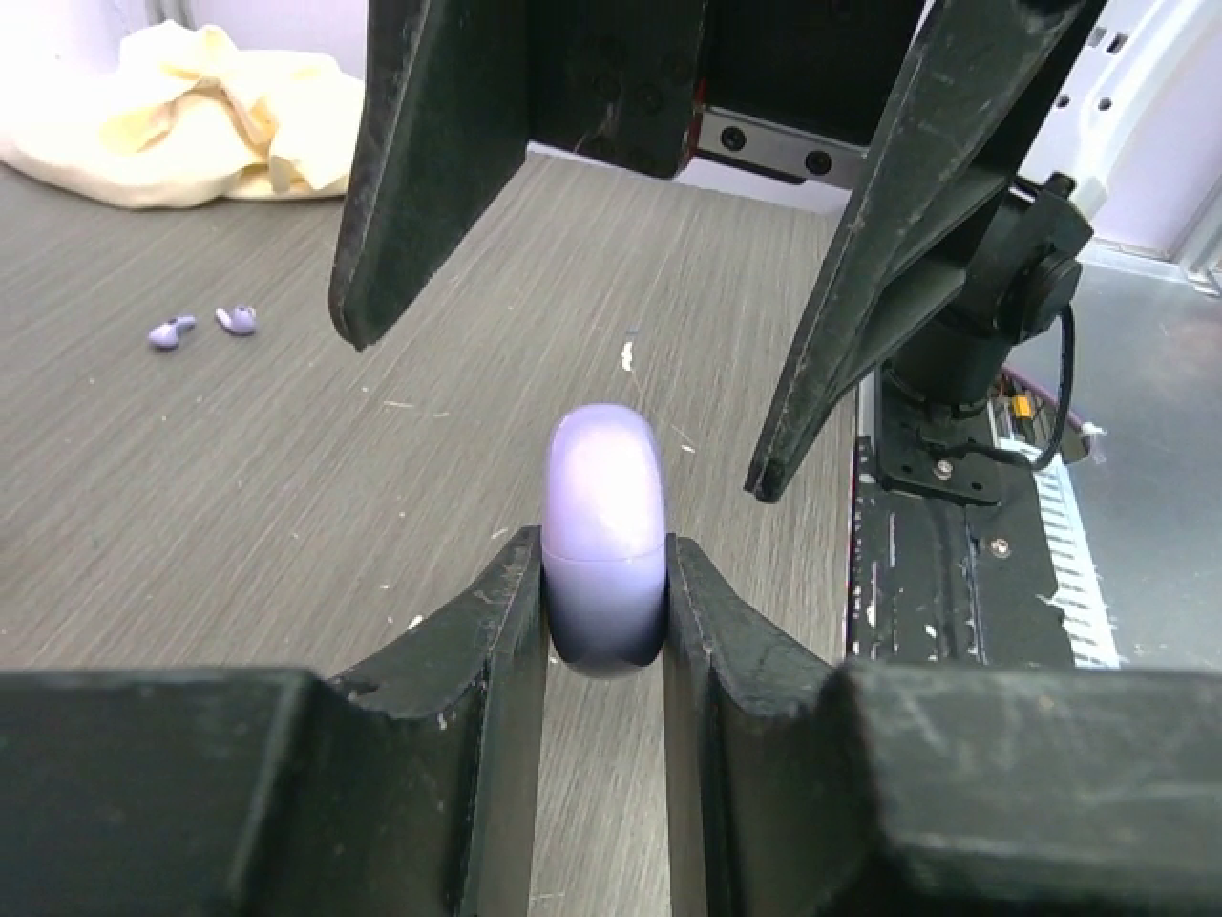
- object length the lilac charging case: 45 mm
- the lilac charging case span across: 20 mm
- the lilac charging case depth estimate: 116 mm
